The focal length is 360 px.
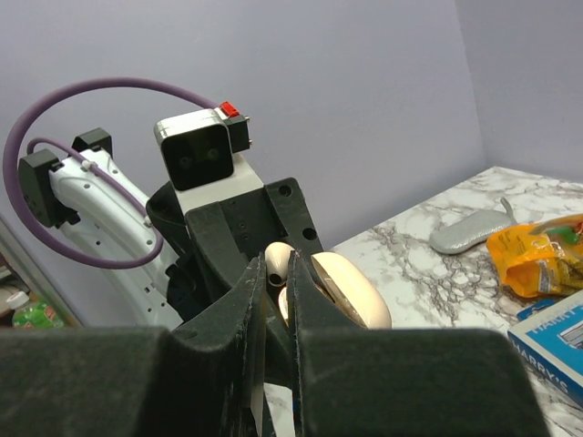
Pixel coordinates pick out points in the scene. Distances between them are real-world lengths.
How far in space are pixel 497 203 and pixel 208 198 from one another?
27.79 inches

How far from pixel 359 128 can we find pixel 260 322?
29.39 inches

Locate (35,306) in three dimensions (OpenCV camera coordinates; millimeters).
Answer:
(-491, 163, 672)

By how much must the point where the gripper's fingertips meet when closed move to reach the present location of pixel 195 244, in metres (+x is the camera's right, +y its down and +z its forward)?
(-0.048, -0.006, 0.049)

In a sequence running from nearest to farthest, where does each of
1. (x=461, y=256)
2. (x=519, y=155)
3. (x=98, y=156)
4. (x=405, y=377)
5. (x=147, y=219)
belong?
(x=405, y=377) < (x=147, y=219) < (x=98, y=156) < (x=461, y=256) < (x=519, y=155)

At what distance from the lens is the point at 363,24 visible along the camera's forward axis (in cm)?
74.6

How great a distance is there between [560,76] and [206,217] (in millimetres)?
761

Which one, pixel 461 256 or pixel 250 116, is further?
pixel 250 116

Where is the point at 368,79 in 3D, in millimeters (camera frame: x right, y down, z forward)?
(163, -309, 781)

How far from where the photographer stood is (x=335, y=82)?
76.3cm

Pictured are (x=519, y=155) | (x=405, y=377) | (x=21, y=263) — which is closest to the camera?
(x=405, y=377)

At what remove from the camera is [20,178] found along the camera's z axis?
39.1 centimetres

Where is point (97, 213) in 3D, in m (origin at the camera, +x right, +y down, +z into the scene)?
(-0.207, -0.007, 0.373)

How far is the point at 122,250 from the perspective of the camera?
432 mm

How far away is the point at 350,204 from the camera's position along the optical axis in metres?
0.85

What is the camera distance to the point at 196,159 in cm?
22.0

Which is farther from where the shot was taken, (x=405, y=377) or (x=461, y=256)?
(x=461, y=256)

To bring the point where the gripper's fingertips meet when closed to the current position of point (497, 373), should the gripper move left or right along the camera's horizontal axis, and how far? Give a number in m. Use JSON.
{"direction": "right", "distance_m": 0.024}

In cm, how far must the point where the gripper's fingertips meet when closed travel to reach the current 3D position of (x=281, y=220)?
6.3

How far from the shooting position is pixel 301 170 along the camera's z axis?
795 mm

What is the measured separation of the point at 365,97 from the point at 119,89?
0.50 meters

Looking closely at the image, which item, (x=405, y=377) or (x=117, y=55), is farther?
(x=117, y=55)

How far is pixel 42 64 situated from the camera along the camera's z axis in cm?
61.1

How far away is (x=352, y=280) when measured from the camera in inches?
5.71

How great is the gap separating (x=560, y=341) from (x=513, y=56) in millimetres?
599

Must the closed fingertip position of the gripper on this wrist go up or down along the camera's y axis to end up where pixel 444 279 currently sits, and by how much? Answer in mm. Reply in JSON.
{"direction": "down", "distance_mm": 79}

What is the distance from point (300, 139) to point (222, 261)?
619mm
